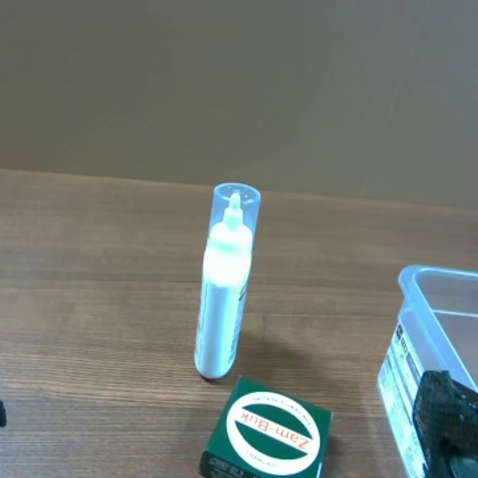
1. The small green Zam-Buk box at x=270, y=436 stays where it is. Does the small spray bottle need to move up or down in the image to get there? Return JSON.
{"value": "down"}
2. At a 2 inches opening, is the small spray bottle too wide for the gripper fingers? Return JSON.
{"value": false}
